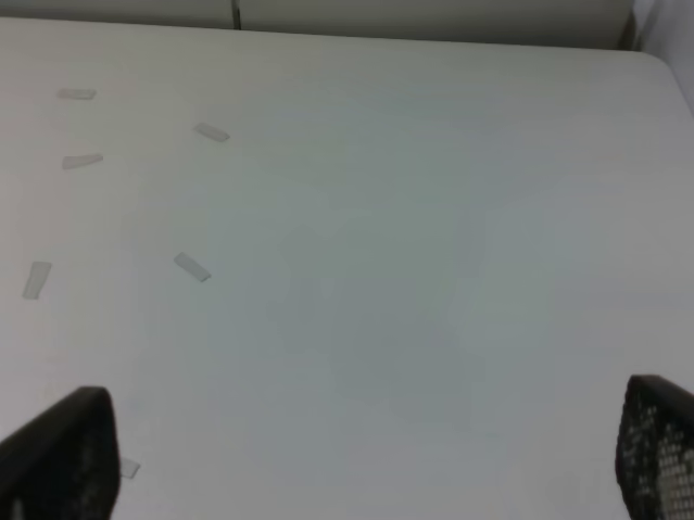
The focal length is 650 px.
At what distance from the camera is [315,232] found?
487 mm

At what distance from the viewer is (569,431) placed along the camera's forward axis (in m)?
0.385

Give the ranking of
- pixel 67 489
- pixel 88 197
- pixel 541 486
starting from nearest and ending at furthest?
1. pixel 67 489
2. pixel 541 486
3. pixel 88 197

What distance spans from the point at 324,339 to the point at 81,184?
239 millimetres

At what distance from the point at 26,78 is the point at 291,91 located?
0.809ft

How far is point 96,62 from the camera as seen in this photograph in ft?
2.065

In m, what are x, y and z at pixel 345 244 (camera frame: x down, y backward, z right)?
(-0.011, -0.479, -0.001)

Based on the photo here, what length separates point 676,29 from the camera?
2.063 ft

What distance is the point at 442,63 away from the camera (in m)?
0.634

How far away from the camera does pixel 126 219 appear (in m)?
0.485

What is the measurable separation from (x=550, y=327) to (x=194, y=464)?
0.239 metres

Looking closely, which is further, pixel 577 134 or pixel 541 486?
pixel 577 134

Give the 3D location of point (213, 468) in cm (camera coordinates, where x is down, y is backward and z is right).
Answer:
(11.7, -36.7, -7.5)

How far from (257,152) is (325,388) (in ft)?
0.746

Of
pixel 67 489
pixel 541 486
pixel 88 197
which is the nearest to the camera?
pixel 67 489

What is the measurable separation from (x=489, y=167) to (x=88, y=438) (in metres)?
0.469

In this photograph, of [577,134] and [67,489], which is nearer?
[67,489]

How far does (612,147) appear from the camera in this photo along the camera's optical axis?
21.81 inches

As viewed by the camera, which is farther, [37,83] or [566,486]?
[37,83]

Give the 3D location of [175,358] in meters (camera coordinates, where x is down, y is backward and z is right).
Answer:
(0.062, -0.413, -0.108)

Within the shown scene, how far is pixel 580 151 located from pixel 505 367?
0.755 feet

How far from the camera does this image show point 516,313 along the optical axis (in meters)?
0.441

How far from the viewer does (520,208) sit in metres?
0.506
